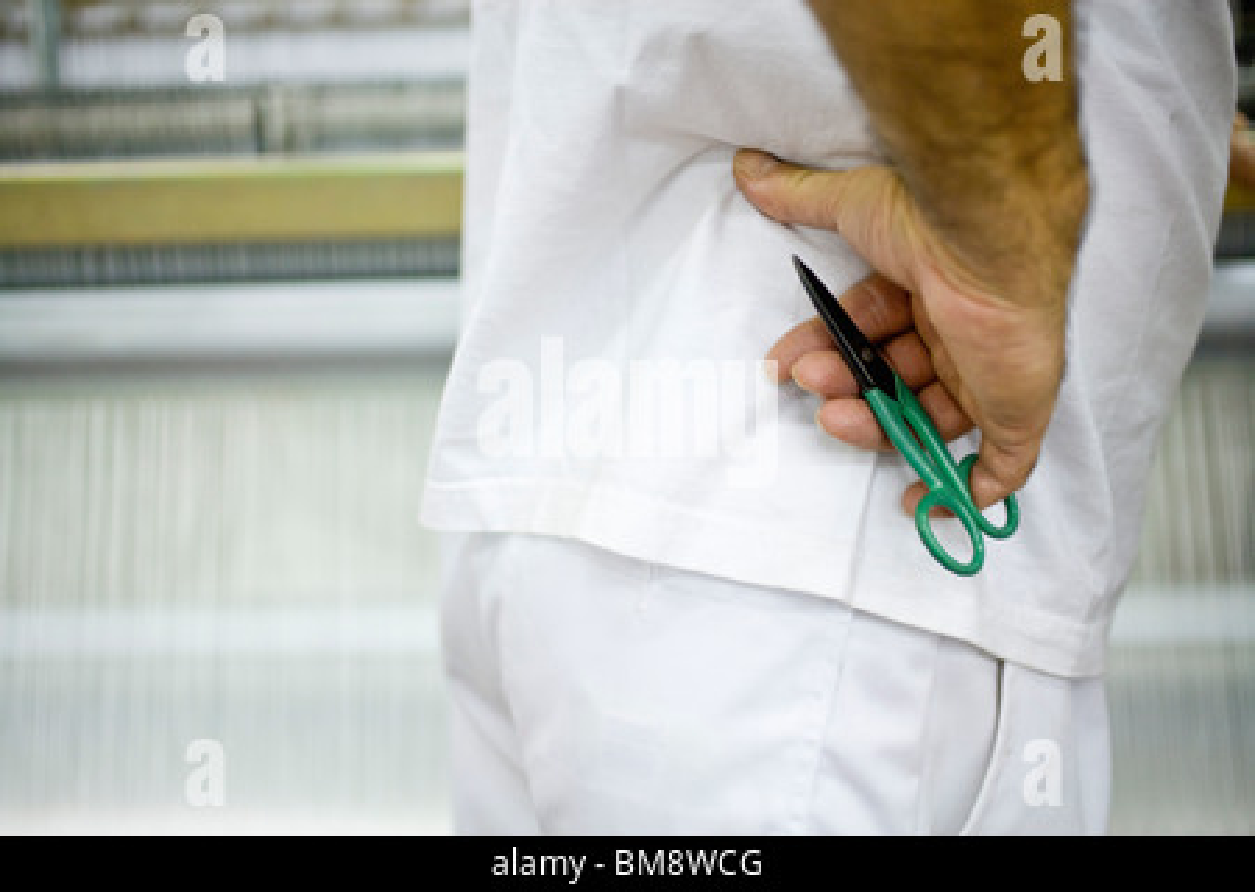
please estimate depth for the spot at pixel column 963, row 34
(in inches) 31.8 in.
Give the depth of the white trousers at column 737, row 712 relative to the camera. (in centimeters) 94.1 cm.
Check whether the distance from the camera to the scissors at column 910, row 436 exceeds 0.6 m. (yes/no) Yes.
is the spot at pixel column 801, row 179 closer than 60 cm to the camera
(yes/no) No.
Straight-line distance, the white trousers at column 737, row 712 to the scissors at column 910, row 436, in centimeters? 16.4 cm.
